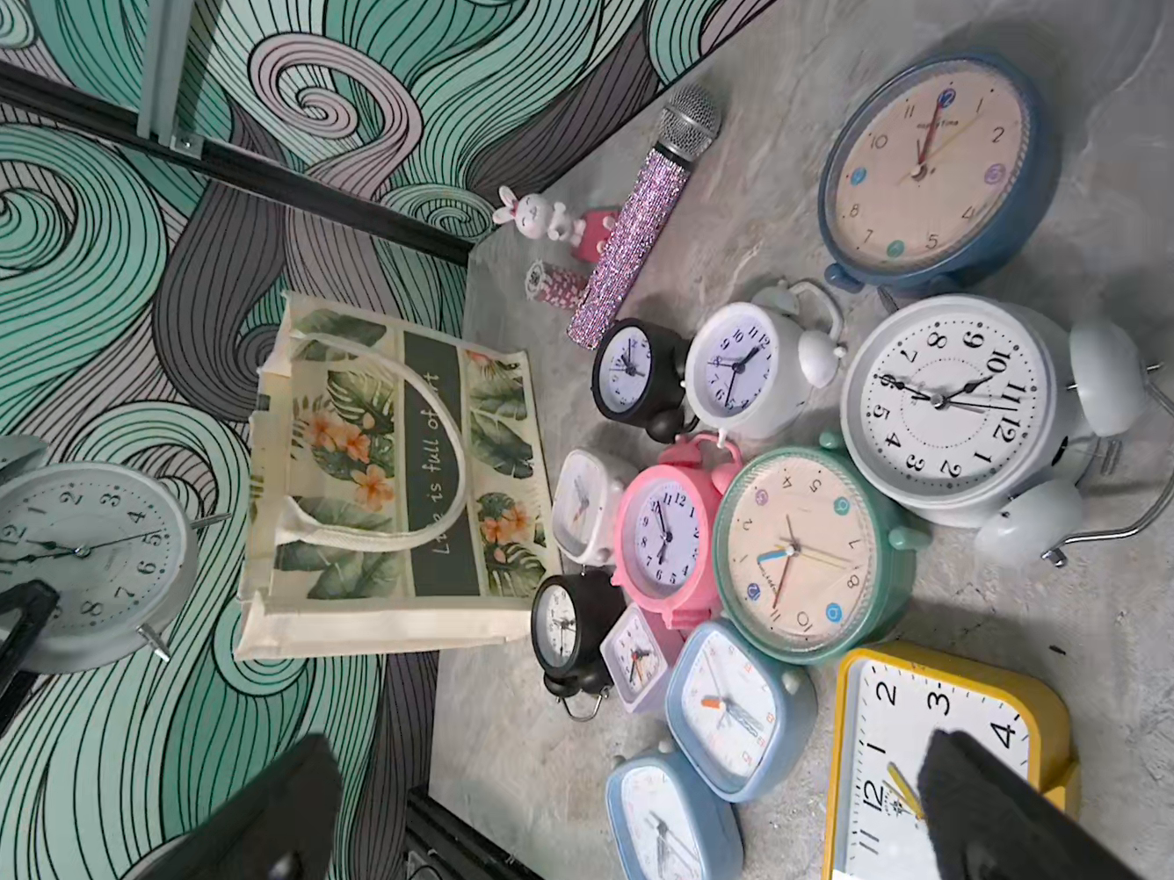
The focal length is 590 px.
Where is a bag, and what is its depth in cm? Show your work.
Position in the image: (401, 473)
Opposite edges: (388, 651), (415, 325)
Size in pixels = √((415 − 388)² + (651 − 325)²) = 327 px
Actual size ≈ 31.4 cm
Distance = focal length × actual size / size in pixels = 590 × 31.4 / 327 = 56.7 cm
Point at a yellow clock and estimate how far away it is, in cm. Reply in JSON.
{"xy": [893, 710], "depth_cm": 32.0}
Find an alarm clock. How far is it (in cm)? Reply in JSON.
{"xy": [71, 548], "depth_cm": 33.8}
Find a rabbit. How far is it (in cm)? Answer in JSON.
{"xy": [537, 214], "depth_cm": 61.0}
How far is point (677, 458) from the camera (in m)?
0.486
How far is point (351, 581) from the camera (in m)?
0.480
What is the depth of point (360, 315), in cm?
61.0
